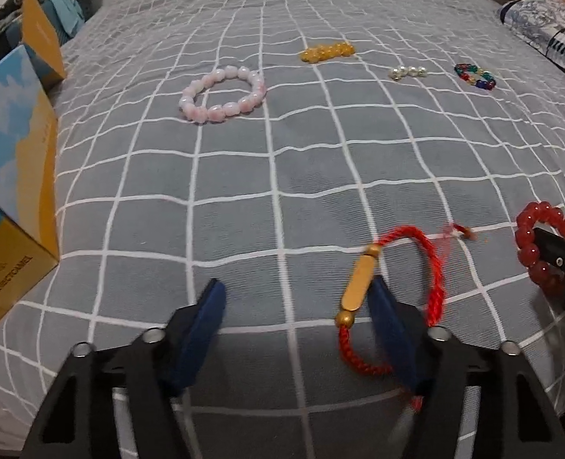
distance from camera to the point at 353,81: 0.195 m
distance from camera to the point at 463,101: 0.190 m
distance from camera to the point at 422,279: 0.112 m
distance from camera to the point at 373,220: 0.133 m
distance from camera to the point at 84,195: 0.144 m
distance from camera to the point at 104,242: 0.125 m
